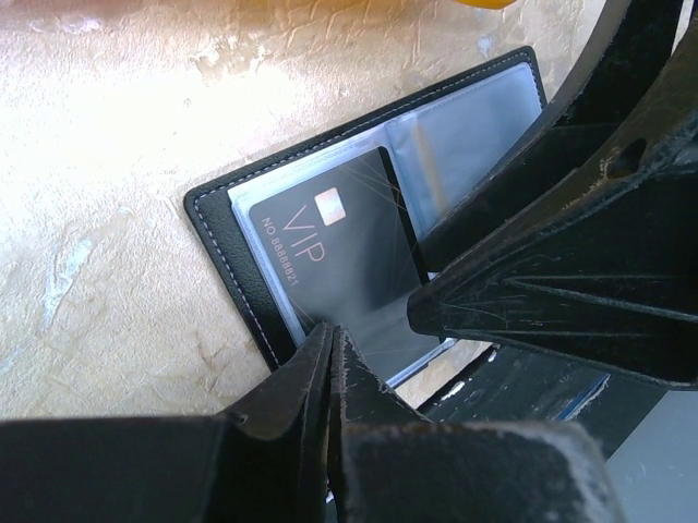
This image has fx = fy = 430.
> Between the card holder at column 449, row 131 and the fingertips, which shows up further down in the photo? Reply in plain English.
The fingertips are further down in the photo.
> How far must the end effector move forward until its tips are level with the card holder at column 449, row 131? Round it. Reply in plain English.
Ignoring sideways offset, the card holder at column 449, row 131 is ahead of the fingertips along the gripper's axis by 7 cm.
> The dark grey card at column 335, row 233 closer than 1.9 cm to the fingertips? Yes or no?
No.
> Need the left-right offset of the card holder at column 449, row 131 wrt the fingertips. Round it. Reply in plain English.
For the fingers to line up with the card holder at column 449, row 131, the hand should shift 5 cm right.
